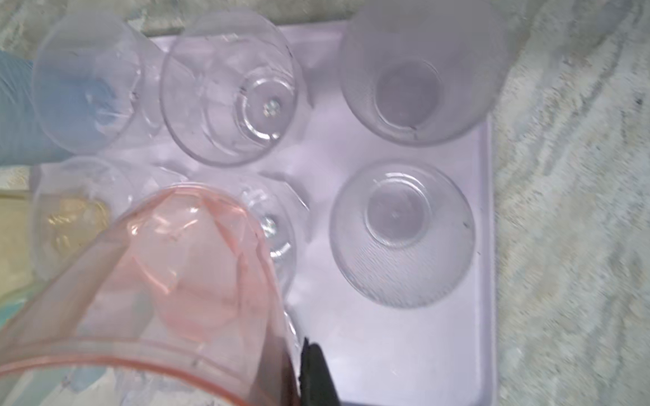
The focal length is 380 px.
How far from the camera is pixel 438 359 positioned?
0.288 m

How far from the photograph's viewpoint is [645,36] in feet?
0.826

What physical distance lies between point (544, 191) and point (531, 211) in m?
0.015

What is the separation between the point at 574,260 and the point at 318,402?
0.831ft

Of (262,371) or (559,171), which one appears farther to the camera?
(559,171)

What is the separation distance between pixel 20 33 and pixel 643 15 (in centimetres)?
50.2

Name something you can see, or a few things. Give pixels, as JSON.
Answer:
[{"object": "pink glass", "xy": [145, 311]}]

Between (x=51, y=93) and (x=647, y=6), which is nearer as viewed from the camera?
(x=51, y=93)

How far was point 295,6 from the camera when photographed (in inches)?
11.03

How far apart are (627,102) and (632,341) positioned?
14.2 centimetres

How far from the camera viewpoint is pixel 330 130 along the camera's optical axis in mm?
282

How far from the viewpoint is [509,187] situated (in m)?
0.272

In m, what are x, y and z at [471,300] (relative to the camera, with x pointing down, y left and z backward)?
(0.060, -0.098, -0.280)

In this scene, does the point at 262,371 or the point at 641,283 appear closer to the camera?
the point at 262,371

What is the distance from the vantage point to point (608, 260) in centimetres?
26.9

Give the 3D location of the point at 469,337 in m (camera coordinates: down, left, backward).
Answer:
(0.083, -0.096, -0.283)

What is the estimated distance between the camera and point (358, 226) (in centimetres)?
28.6

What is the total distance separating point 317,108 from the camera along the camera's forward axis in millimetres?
283
